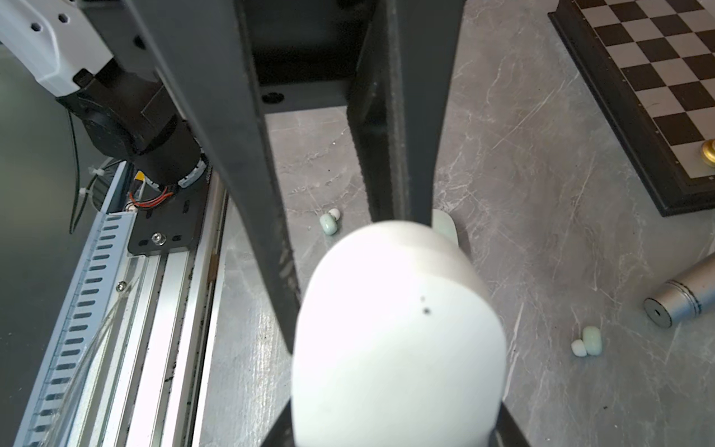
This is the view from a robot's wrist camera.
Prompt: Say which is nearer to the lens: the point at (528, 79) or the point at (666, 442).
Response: the point at (666, 442)

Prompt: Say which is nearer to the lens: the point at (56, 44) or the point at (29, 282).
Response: the point at (56, 44)

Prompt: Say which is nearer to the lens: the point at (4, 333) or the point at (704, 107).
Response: the point at (704, 107)

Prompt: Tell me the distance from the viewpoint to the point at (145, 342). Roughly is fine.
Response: ~378 mm

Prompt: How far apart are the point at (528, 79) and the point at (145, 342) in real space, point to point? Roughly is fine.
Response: ~494 mm

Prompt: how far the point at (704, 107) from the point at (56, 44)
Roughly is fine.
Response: ~583 mm

